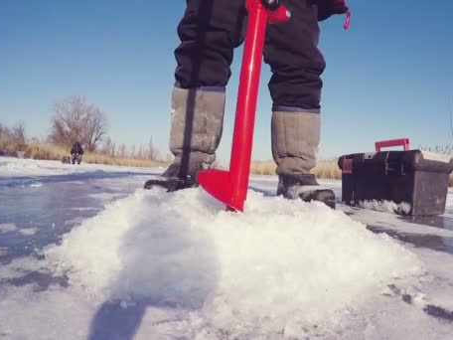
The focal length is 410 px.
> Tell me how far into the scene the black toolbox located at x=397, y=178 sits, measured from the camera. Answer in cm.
164.1 centimetres or so.
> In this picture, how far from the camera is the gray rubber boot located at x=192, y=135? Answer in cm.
I'd estimate 127.2 centimetres.
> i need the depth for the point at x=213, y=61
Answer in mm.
1284 millimetres or so.
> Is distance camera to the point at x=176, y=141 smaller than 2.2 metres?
Yep
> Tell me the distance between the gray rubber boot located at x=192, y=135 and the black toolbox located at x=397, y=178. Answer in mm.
Approximately 851 millimetres.
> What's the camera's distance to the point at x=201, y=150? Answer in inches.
Looks like 50.7 inches.
